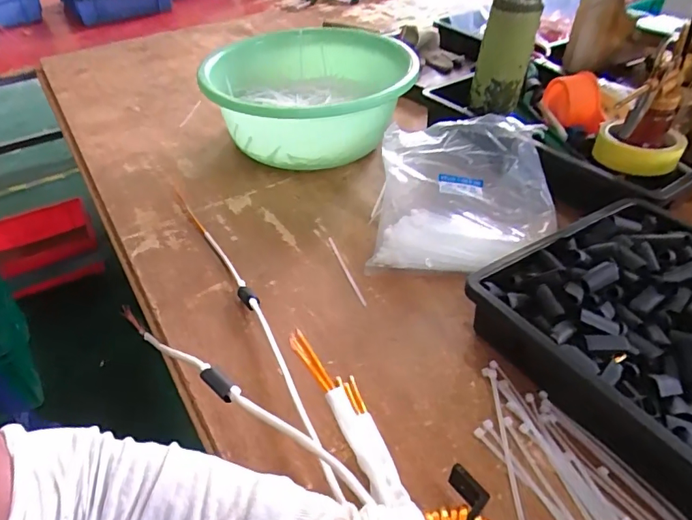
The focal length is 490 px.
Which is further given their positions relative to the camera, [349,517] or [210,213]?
[210,213]

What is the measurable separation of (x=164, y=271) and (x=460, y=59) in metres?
0.685

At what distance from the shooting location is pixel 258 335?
1.557ft

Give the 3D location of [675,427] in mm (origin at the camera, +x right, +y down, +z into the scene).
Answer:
(225, 115, 359)

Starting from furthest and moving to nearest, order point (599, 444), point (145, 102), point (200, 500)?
1. point (145, 102)
2. point (599, 444)
3. point (200, 500)

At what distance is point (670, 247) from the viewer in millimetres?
492

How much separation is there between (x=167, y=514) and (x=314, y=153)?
49.8 centimetres

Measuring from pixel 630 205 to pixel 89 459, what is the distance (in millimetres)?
549

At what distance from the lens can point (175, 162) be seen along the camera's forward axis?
2.402ft

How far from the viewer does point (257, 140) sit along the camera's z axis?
25.70 inches

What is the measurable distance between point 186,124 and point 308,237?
358 mm

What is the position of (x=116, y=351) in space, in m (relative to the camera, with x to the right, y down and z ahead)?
(-0.727, 0.290, 1.482)

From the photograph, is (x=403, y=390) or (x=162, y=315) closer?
(x=403, y=390)

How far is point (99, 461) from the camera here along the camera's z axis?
0.269m

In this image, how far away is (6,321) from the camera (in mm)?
1225

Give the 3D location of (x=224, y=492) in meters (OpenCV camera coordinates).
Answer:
(-0.068, 0.130, 0.268)

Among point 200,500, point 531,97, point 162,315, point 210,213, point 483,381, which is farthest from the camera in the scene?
point 531,97

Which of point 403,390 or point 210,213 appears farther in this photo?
point 210,213

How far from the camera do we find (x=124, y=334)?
1.476 m

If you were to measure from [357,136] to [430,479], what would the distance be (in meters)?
0.435

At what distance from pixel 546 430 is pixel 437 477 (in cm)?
10.3

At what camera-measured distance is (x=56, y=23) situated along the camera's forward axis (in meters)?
1.722

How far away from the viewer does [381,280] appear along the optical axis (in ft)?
1.760
